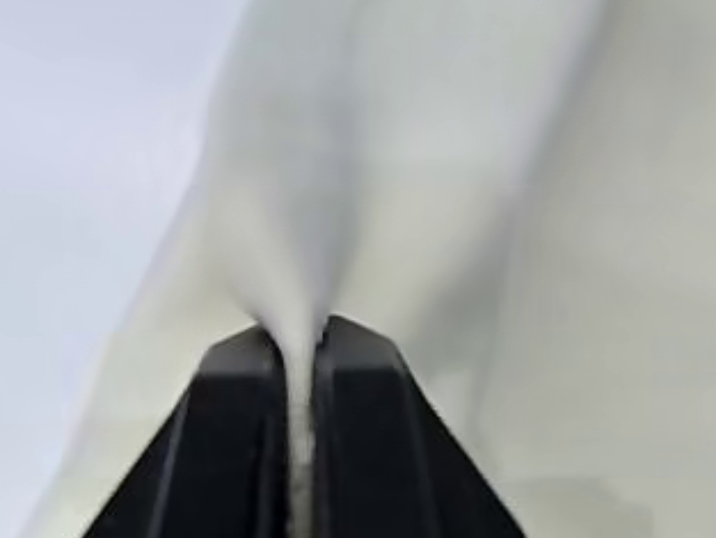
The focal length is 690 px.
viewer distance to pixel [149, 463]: 6.5 cm
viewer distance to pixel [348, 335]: 8.2 cm
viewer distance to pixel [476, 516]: 6.1 cm
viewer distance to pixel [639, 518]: 15.1 cm
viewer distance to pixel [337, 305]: 10.1 cm
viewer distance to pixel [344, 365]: 7.4 cm
